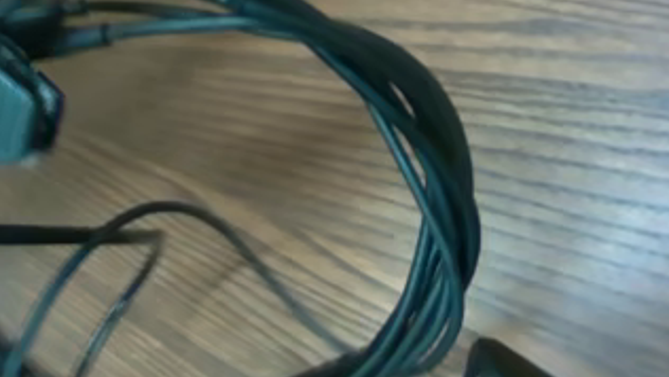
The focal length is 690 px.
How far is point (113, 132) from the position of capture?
1.260 ft

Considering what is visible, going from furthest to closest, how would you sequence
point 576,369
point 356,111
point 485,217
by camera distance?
point 356,111
point 485,217
point 576,369

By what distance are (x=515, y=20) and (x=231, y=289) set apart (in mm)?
178

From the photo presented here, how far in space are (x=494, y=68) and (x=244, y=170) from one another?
0.127 metres

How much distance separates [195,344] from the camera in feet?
1.119

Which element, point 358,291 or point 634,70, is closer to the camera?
point 634,70

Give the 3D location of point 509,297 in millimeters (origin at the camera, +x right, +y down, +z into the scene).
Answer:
(66, 41, 286)

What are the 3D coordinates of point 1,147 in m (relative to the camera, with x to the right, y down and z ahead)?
(-0.071, -0.008, 0.138)

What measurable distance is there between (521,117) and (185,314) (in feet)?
0.604

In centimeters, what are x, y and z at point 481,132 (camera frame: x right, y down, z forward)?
(6.0, -2.4, 29.8)

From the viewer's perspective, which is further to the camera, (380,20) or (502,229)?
(380,20)

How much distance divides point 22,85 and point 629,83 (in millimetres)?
227

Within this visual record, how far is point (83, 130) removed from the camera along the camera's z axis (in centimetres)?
39.5

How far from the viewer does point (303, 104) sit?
0.335 m

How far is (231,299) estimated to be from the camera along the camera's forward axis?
336mm

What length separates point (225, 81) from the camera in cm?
35.7

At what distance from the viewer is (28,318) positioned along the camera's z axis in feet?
1.283

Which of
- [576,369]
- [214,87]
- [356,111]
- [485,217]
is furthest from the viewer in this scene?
[214,87]

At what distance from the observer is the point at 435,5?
314 millimetres

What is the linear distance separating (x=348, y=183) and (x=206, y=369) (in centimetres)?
11.4

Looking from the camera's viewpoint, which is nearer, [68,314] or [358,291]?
[358,291]

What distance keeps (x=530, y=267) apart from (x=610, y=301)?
0.029 meters

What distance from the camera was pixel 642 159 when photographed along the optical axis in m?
0.274
